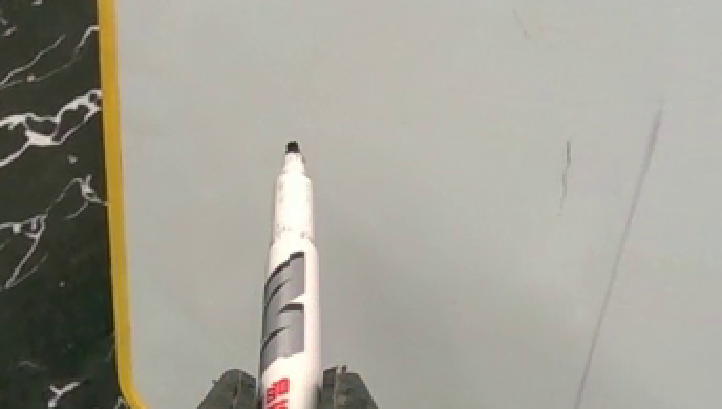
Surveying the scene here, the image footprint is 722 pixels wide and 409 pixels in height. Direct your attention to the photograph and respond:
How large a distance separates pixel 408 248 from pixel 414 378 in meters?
0.05

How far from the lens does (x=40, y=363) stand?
404mm

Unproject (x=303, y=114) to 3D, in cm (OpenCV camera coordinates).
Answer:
(-1.9, -2.9, 30.0)

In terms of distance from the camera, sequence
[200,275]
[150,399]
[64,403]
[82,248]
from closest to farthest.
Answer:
[200,275] → [150,399] → [64,403] → [82,248]

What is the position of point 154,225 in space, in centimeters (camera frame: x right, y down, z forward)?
(-7.5, 0.8, 33.0)

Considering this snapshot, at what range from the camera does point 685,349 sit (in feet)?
0.98

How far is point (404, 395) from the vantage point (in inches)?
13.09

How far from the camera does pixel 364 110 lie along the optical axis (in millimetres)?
294

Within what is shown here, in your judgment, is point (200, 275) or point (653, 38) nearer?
point (653, 38)

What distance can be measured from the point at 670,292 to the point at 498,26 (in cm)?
10.1

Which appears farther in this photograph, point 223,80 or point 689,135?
point 223,80

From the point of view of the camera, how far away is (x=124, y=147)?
0.32 m

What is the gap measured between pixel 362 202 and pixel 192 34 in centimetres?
7.8

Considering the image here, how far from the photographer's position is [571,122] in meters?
0.28

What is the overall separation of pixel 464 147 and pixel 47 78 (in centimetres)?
28.5

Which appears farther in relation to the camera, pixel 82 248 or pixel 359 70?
pixel 82 248

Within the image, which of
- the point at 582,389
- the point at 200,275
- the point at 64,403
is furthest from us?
the point at 64,403

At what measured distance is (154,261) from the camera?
336mm

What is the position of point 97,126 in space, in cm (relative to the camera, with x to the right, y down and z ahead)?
(-13.6, -3.9, 47.1)

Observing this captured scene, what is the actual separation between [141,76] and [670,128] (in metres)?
0.17

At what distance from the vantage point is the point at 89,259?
1.413 feet

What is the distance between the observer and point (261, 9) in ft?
0.95

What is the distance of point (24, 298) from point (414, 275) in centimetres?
20.8
